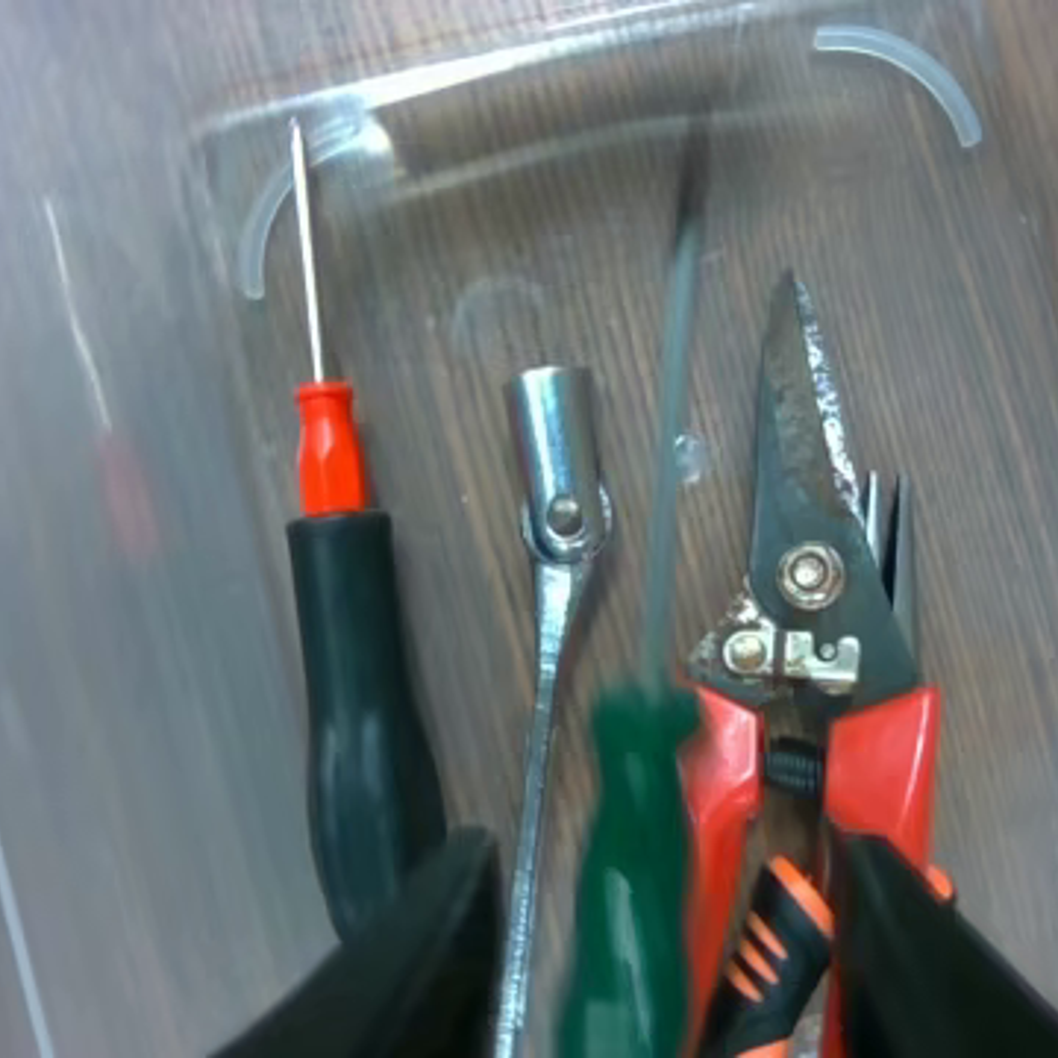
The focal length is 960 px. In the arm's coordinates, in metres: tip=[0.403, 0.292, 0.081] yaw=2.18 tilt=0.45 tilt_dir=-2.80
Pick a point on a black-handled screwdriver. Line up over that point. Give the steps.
Black-handled screwdriver: pixel (377, 821)
Where the gripper would land: (611, 713)
Offset right in the picture ≈ -0.039 m
Offset up in the picture ≈ -0.014 m
Picture right, in the arm's axes = (cos(yaw), sin(yaw)) = (cos(2.18), sin(2.18)) = (-0.572, 0.820)
Picture up, in the arm's axes = (-sin(yaw), cos(yaw)) = (-0.820, -0.572)
Move = offset right * picture right + offset up * picture up = -0.039 * (-0.572, 0.820) + (-0.014) * (-0.820, -0.572) = (0.034, -0.024) m
Goal = tip + move = (0.403, 0.292) + (0.034, -0.024) = (0.437, 0.268) m
Distance to move = sqrt(0.034^2 + (-0.024)^2) = 0.042 m
Lined up before moving (within 0.02 m)? 0.042 >= 0.02, so no
